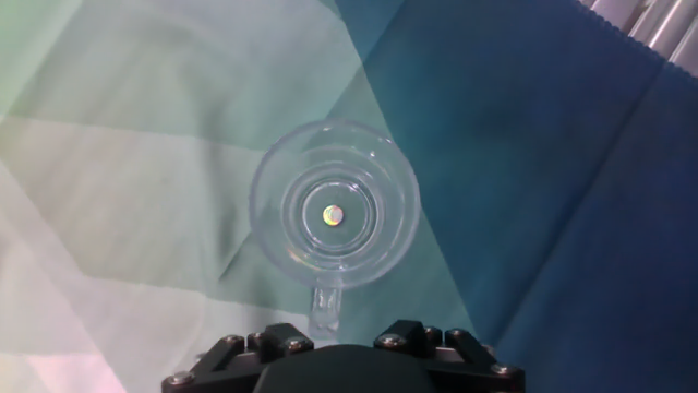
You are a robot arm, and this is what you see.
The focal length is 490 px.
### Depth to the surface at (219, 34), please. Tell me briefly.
I'd say 396 millimeters.

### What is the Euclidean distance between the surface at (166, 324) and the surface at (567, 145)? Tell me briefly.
I'd say 340 millimeters.

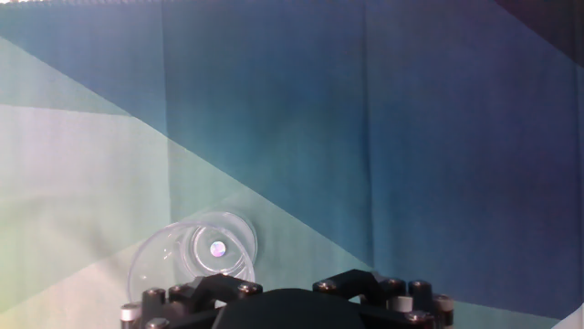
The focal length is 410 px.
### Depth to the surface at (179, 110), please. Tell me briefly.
I'd say 420 millimeters.

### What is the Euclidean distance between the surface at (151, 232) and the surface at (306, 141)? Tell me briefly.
I'd say 182 millimeters.

